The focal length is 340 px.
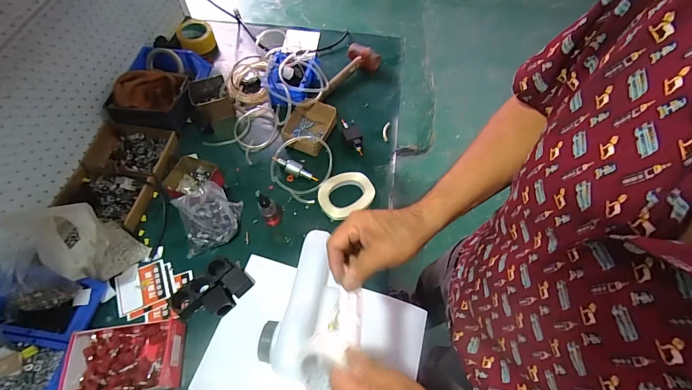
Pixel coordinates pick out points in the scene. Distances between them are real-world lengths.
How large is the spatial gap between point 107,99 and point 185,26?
1.229 ft

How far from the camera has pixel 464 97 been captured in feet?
7.119

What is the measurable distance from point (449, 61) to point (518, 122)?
2156 millimetres

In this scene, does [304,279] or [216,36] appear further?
[216,36]

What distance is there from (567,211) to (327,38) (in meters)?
1.051

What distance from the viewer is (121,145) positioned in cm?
87.9

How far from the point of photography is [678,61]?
201 mm

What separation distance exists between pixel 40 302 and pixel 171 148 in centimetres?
40.9

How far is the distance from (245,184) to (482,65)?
6.916ft

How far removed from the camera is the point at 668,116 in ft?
0.649

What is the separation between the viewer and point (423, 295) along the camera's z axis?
38.33 inches

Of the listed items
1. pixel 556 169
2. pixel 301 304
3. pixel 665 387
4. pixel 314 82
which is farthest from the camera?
pixel 314 82

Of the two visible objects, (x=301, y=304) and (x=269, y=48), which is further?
(x=269, y=48)

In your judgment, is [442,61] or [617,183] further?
[442,61]

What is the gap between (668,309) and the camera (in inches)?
7.08

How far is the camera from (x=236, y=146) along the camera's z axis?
0.897 meters

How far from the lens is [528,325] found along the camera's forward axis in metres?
0.295

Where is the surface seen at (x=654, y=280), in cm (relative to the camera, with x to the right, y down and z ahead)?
(16.9, 4.7, 18.8)

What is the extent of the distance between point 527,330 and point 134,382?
65.2cm

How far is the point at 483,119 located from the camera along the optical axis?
2044 mm

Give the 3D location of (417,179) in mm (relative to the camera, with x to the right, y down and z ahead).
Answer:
(362, -79, 1730)

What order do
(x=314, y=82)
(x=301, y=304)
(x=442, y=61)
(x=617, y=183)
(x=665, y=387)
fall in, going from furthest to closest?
(x=442, y=61) > (x=314, y=82) > (x=301, y=304) > (x=617, y=183) > (x=665, y=387)

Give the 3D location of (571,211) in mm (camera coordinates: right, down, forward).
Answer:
(161, 12, 246)
